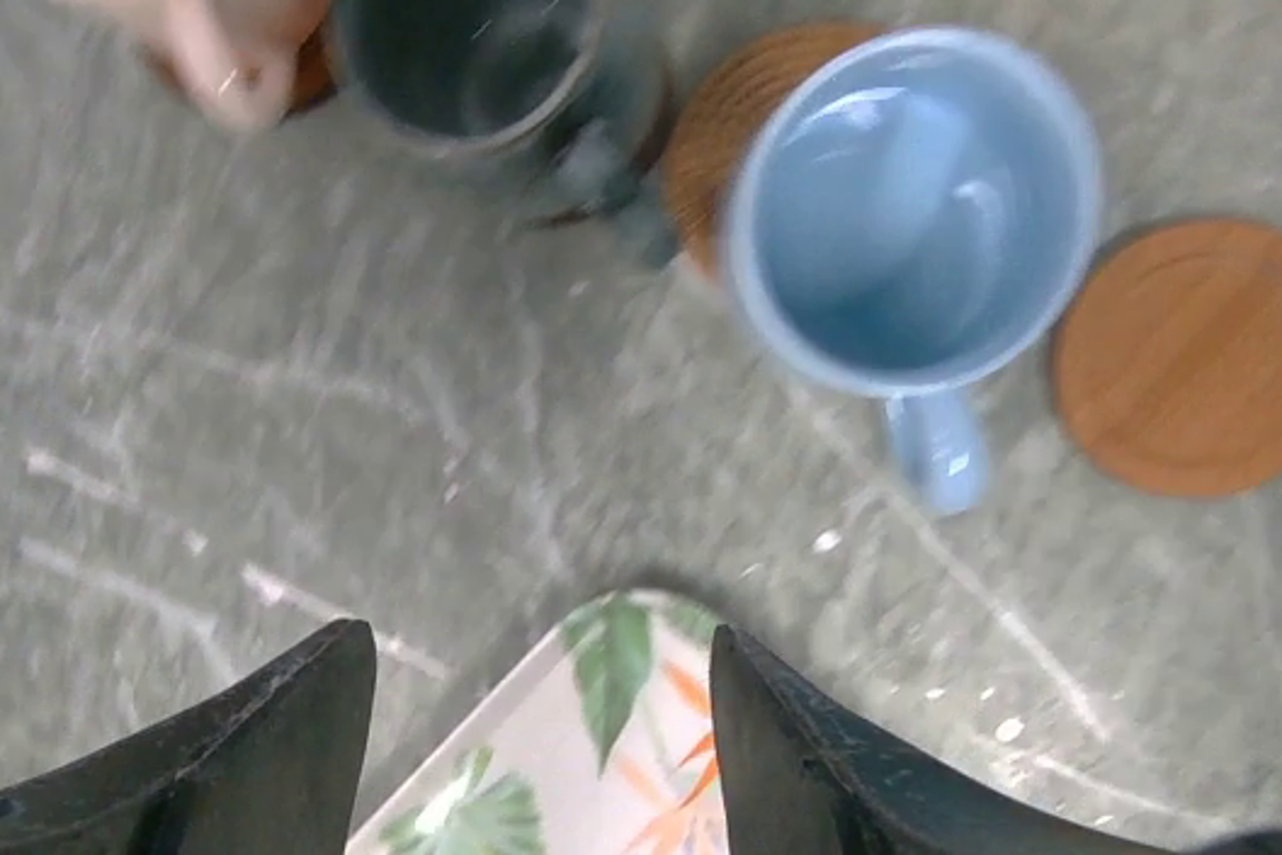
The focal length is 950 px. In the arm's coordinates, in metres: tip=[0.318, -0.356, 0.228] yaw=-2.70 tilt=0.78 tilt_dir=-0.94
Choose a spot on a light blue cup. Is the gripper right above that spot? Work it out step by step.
Light blue cup: at (916, 207)
Going straight down, the gripper lands at: (702, 522)
Offset right in the image ≈ 0.072 m
Offset up in the image ≈ 0.109 m
Image right, in the arm's axes = (cos(yaw), sin(yaw)) = (cos(-2.70), sin(-2.70)) = (-0.904, -0.427)
Image up, in the arm's axes = (-sin(yaw), cos(yaw)) = (0.427, -0.904)
Move = offset right × image right + offset up × image up = 0.072 × (-0.904, -0.427) + 0.109 × (0.427, -0.904) = (-0.019, -0.129) m
Target = tip + move = (0.318, -0.356) + (-0.019, -0.129) = (0.299, -0.485) m
Distance to move = √((-0.019)² + (-0.129)²) = 0.130 m
Lined up (within 0.02 m)? 0.130 ≥ 0.02, so no
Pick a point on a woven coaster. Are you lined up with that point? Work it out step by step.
Woven coaster: at (1203, 348)
Going straight down, the gripper lands at: (702, 522)
Offset right in the image ≈ 0.164 m
Offset up in the image ≈ 0.061 m
Image right, in the arm's axes = (cos(yaw), sin(yaw)) = (cos(-2.70), sin(-2.70)) = (-0.904, -0.427)
Image up, in the arm's axes = (-sin(yaw), cos(yaw)) = (0.427, -0.904)
Move = offset right × image right + offset up × image up = 0.164 × (-0.904, -0.427) + 0.061 × (0.427, -0.904) = (-0.122, -0.125) m
Target = tip + move = (0.318, -0.356) + (-0.122, -0.125) = (0.196, -0.481) m
Distance to move = √((-0.122)² + (-0.125)²) = 0.175 m
Lined up (within 0.02 m)? 0.175 ≥ 0.02, so no
